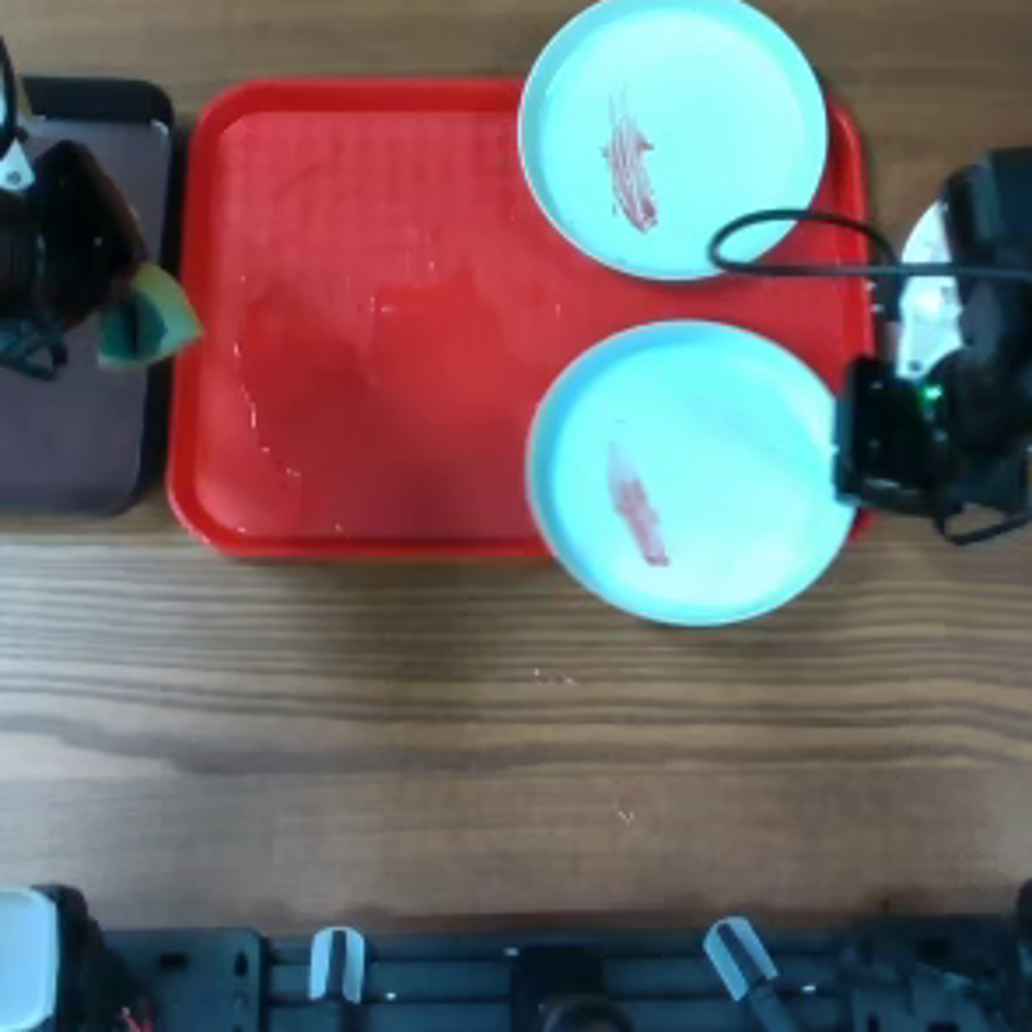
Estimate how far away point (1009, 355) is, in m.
0.658
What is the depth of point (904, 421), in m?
0.788
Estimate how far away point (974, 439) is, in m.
0.748
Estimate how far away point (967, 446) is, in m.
0.755
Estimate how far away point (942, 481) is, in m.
0.787
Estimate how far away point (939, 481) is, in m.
0.788
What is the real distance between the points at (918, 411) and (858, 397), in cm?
3.3
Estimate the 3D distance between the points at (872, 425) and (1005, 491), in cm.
7.8
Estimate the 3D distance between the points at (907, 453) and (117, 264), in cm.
39.1
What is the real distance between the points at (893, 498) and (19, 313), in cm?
43.1
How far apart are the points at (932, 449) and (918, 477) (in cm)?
2.3
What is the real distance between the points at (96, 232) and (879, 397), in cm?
38.9
